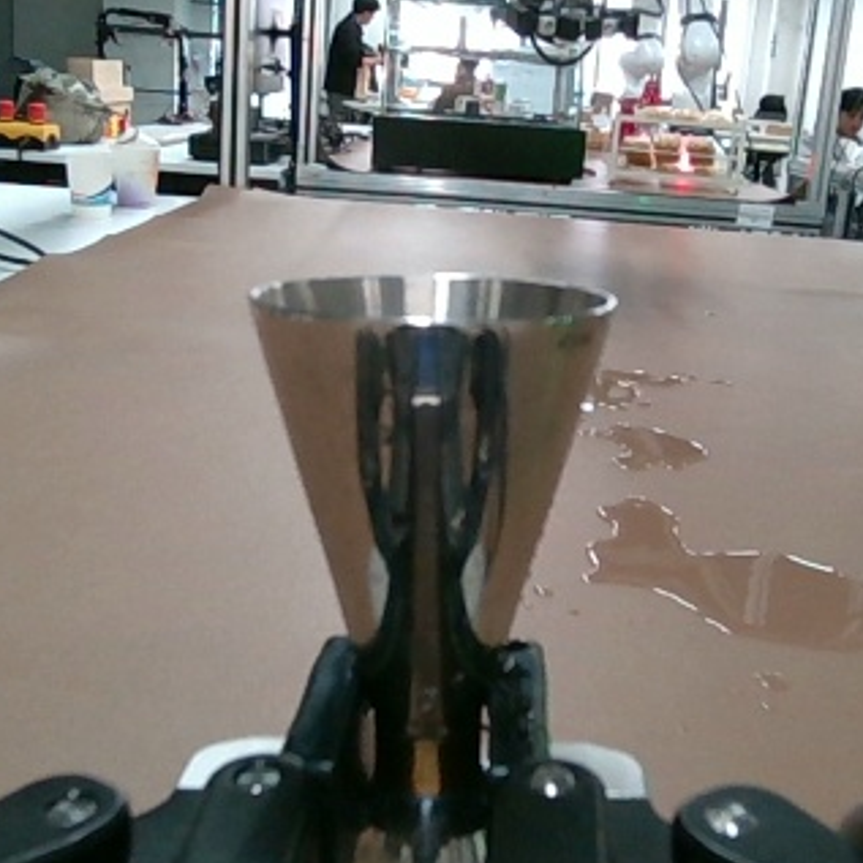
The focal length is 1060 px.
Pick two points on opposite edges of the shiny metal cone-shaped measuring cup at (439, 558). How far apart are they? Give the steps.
Physical size ≈ 7.0 cm
Edges: (432, 276), (446, 790)
Apparent size = √((446 - 432)² + (790 - 276)²) = 514 px
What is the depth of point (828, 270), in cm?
141.6
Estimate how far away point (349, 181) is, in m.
2.28
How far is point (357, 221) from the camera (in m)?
1.51
